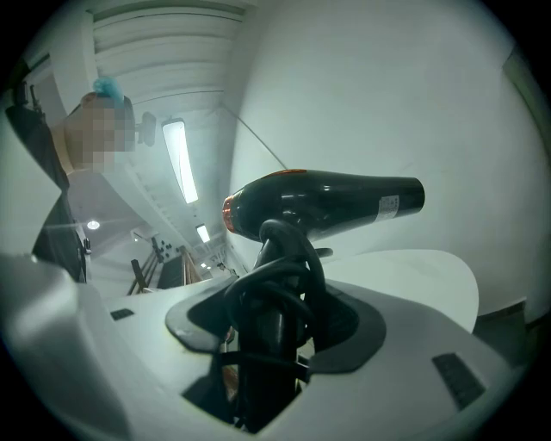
Let me know whether the spot at pixel (342, 164) is farther from the camera than 130 cm.
A. Yes
B. No
B. No
Estimate the distance that separates the spot at pixel (197, 203) and the spot at pixel (201, 122).
A. 1037.0 cm
B. 545.5 cm
C. 150.9 cm
D. 286.9 cm
C. 150.9 cm
More than 510 cm between the camera and the spot at pixel (193, 211)?
A. Yes
B. No
B. No
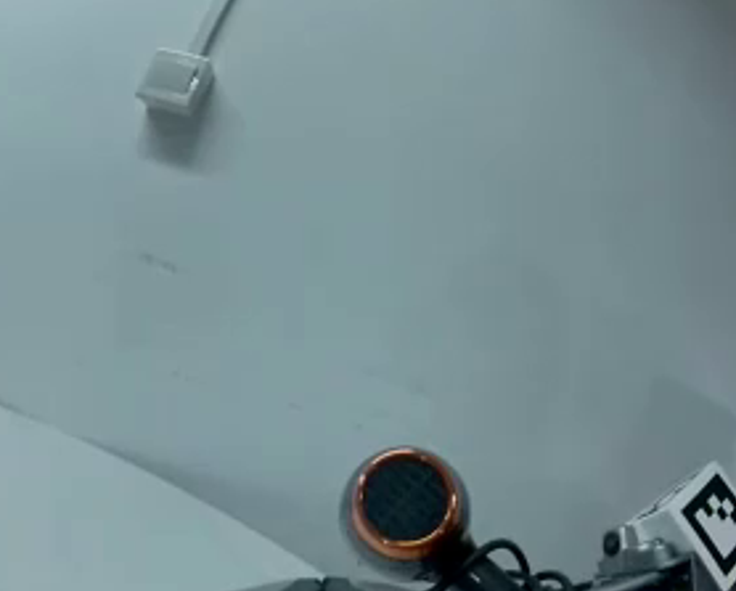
Let me know whether the spot at pixel (276, 279) is farther from the camera than 150 cm.
A. No
B. Yes
A. No
Estimate the distance that separates the spot at pixel (250, 250) and the spot at pixel (554, 528).
A. 40.4 cm
B. 132.3 cm
C. 73.1 cm
C. 73.1 cm
More than 30 cm between the camera and the hair dryer at (403, 504)?
A. Yes
B. No
B. No
